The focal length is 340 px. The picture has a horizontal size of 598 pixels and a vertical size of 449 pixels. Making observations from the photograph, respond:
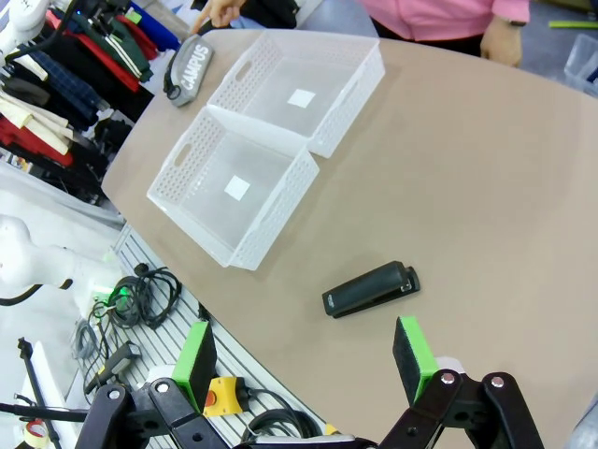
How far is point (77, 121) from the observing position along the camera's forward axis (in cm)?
156.0

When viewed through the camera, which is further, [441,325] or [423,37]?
[423,37]

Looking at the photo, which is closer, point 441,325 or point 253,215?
point 441,325

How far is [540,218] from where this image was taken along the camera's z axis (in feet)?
1.15

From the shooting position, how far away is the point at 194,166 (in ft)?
2.19

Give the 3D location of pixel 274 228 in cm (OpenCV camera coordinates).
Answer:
(-3.8, -0.5, 51.1)

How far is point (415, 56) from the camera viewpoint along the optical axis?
52.2cm

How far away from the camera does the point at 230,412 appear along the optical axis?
22.02 inches

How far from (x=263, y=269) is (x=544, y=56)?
179.1cm

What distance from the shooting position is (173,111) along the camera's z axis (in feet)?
2.73

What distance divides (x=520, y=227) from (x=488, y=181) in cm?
7.8

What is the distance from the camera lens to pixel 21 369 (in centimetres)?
117.3

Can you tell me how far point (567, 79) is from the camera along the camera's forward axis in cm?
110.3

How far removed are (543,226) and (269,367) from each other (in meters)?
0.42

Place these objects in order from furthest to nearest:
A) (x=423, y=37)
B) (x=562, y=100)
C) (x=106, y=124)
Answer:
(x=106, y=124)
(x=423, y=37)
(x=562, y=100)

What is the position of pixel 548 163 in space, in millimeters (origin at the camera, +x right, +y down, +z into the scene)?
(334, -92, 362)

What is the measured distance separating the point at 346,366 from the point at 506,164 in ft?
1.13

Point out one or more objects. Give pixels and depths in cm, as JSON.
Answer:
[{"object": "stapler", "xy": [371, 289], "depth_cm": 38.4}]
